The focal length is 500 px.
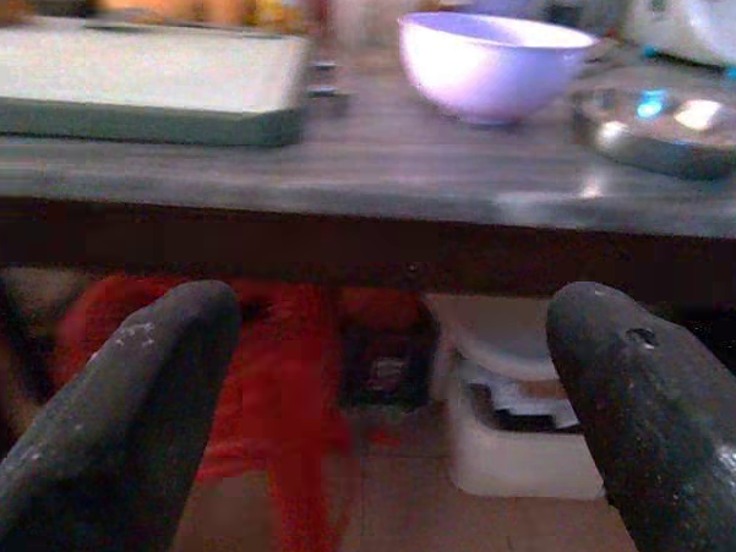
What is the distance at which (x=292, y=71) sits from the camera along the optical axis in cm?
37.9

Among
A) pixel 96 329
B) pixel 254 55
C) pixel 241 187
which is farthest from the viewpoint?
pixel 96 329

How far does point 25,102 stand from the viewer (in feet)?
0.916

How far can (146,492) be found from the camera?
64 millimetres

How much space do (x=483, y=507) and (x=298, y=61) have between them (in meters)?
0.788

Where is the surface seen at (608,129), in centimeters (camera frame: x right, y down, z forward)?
(16.3, -10.0, 34.1)

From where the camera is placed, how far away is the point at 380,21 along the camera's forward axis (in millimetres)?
507

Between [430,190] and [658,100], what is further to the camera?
[658,100]

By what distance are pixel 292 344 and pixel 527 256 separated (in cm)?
28.4

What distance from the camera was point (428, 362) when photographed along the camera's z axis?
0.949m

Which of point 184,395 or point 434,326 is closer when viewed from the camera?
point 184,395

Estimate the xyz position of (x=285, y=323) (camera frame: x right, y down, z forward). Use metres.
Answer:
(-0.087, 0.051, 0.528)

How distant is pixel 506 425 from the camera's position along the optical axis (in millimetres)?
770

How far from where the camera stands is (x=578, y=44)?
1.267 feet

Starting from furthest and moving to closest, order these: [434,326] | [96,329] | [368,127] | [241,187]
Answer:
[434,326], [96,329], [368,127], [241,187]

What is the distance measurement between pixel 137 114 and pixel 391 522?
77.2cm

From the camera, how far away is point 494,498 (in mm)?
886

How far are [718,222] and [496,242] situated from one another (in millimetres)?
128

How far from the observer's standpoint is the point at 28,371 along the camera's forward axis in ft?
2.994

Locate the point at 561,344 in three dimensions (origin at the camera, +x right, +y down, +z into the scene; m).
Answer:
(0.036, 0.013, 0.093)

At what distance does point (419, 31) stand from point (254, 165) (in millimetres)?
162

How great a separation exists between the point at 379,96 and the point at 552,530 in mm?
792

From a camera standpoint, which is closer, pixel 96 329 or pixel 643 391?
pixel 643 391
